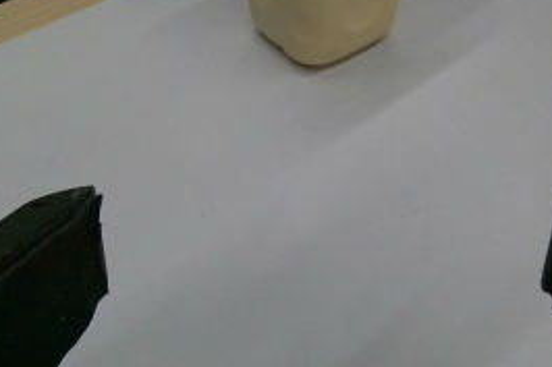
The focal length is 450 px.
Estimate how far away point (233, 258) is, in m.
0.225
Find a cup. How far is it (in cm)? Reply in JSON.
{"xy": [324, 3], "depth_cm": 25.6}
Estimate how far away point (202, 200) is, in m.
0.245
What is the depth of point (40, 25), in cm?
38.1
